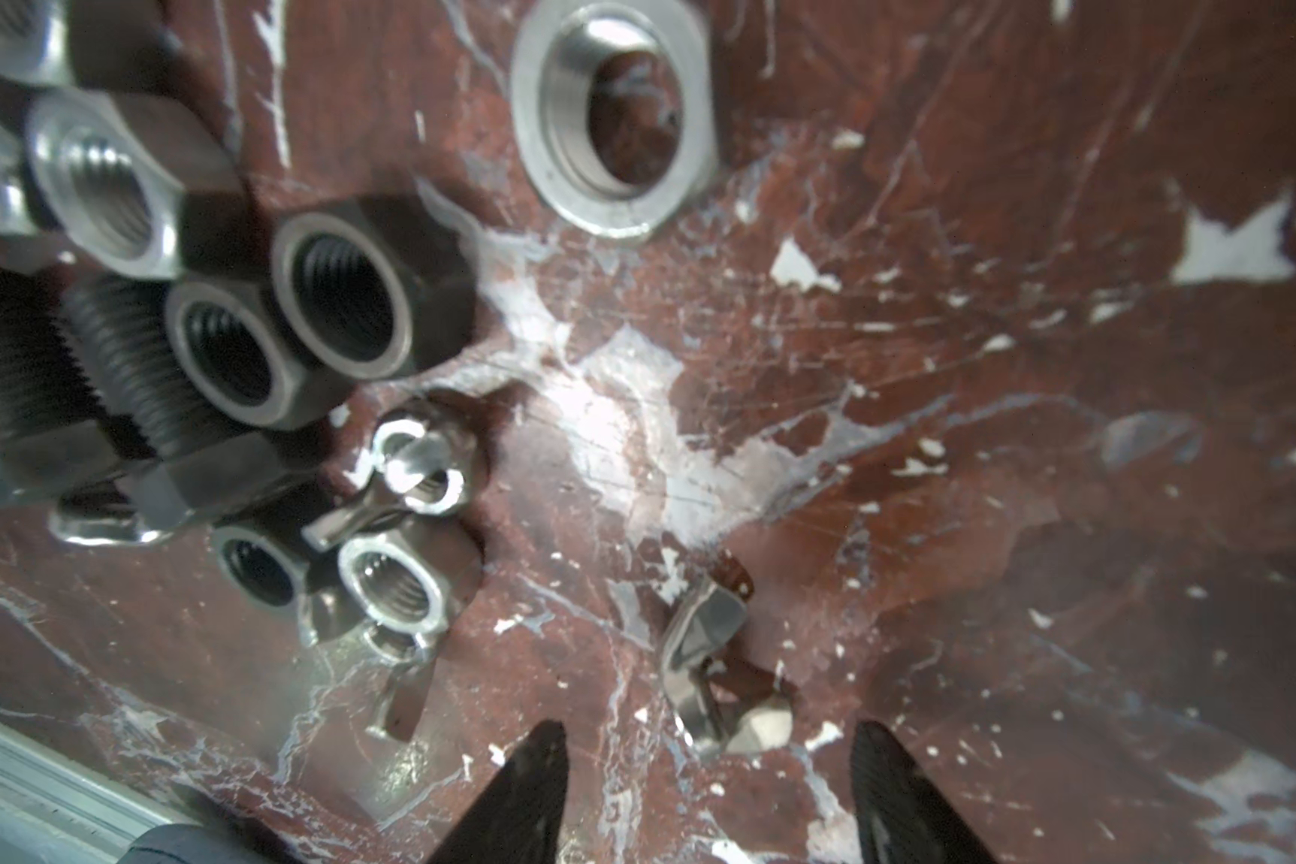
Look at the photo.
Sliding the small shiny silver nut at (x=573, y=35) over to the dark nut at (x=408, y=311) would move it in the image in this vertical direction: down.
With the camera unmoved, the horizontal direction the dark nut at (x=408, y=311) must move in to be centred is right.
